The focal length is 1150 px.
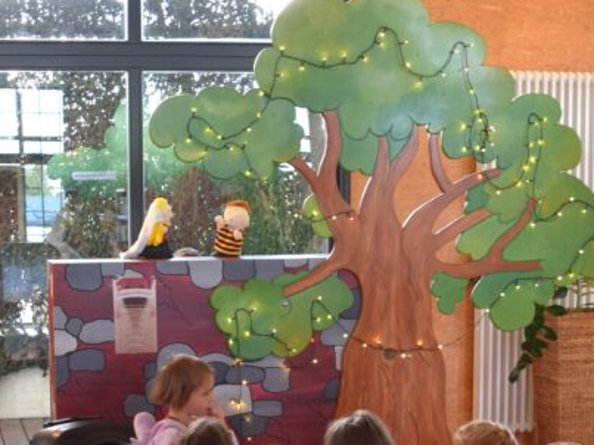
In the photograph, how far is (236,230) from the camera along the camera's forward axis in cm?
538

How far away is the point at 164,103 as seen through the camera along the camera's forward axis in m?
3.89

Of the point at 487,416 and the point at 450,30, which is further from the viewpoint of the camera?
the point at 487,416

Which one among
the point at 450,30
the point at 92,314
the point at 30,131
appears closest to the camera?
the point at 450,30

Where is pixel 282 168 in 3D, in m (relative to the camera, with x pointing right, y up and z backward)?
(-0.09, 0.30, -6.63)

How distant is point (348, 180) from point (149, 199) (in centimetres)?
114

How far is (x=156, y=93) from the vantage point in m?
6.39

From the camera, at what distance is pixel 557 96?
668 cm

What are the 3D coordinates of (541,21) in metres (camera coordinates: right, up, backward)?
(1.40, 1.14, -6.73)

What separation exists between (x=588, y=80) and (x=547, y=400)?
184 centimetres

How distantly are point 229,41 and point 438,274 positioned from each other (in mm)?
2730

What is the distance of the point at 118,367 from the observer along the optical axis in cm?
504

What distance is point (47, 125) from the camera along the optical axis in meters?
6.28

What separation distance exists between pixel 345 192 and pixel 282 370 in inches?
59.8

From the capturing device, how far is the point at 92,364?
16.4 feet

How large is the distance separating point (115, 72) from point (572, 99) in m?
2.59

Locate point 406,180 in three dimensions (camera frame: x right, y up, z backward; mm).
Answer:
(622, 236, -6638)

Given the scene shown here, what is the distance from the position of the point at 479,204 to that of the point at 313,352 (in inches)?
63.3

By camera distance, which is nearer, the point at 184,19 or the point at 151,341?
the point at 151,341

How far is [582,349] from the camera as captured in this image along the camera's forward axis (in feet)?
20.7

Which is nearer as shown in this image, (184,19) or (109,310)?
(109,310)

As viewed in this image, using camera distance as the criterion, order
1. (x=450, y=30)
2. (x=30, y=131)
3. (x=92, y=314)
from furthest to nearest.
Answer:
(x=30, y=131) → (x=92, y=314) → (x=450, y=30)

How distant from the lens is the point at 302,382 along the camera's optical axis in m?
5.40
